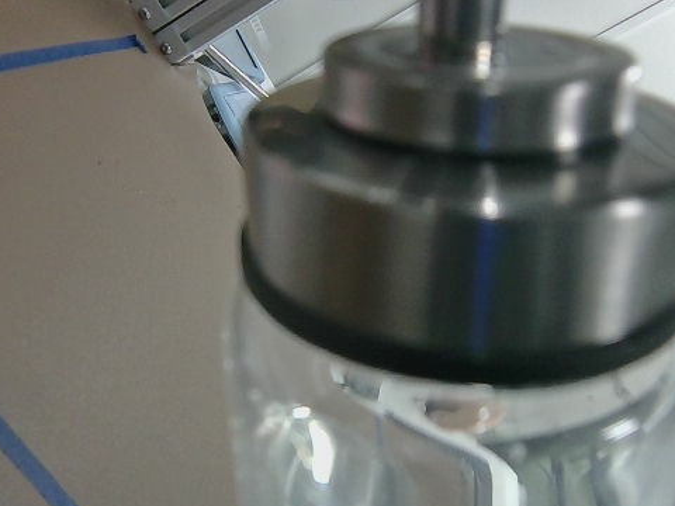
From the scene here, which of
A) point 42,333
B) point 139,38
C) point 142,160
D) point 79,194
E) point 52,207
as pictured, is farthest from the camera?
point 139,38

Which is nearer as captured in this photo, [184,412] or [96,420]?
[96,420]

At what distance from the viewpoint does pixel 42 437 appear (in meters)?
0.28

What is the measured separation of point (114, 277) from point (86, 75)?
16.1 centimetres

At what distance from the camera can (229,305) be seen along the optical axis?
1.587 ft

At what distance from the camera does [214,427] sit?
0.40 metres

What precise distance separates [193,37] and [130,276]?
0.864 ft

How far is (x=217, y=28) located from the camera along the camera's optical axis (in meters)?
0.56

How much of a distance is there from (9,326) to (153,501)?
4.31 inches

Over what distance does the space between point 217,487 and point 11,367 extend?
0.465 ft

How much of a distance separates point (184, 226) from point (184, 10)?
0.662 ft

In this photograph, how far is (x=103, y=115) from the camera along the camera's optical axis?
1.469 feet

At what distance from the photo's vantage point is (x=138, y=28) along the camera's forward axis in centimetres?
55.0

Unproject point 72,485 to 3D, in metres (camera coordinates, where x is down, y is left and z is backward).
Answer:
(0.100, 0.114, -0.285)

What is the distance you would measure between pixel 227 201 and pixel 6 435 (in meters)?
0.32

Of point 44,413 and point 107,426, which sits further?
point 107,426

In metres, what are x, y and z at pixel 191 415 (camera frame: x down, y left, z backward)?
(0.094, 0.084, -0.383)

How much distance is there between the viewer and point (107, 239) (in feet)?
1.27

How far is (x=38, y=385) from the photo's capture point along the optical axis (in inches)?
11.56

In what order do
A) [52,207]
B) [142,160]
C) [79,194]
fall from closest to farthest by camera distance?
[52,207]
[79,194]
[142,160]

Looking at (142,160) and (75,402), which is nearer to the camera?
(75,402)

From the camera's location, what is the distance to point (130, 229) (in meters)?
0.41

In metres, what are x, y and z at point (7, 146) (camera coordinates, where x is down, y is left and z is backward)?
(-0.056, 0.173, -0.347)
